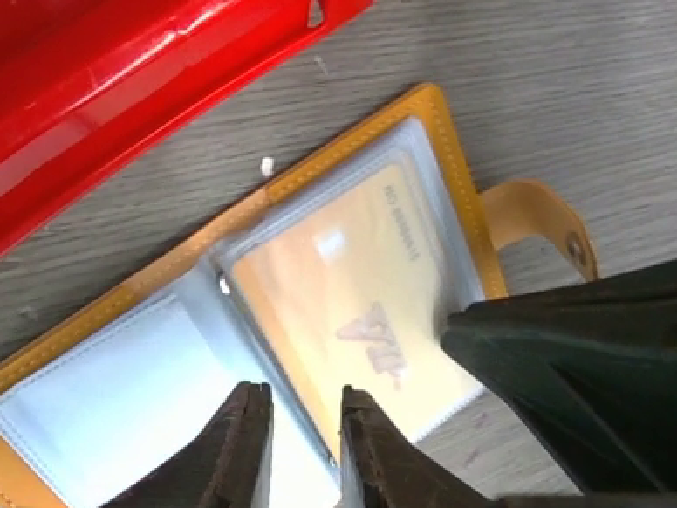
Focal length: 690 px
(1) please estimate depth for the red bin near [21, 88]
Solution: 113 millimeters from the camera.
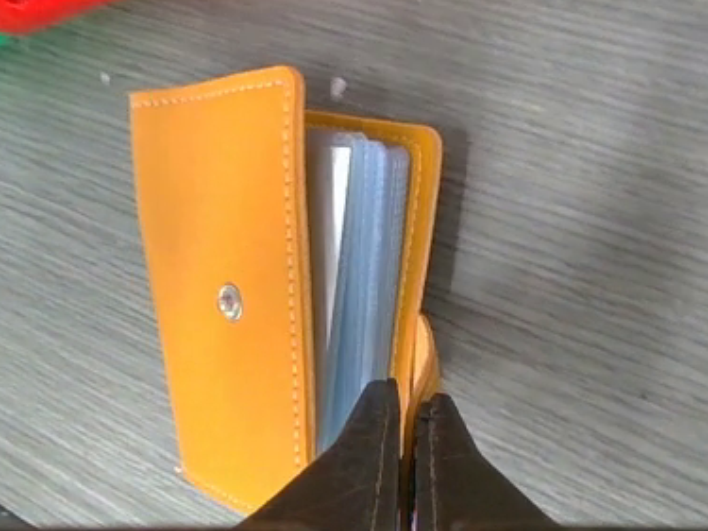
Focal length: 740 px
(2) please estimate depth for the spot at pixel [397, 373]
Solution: 175 millimeters from the camera.
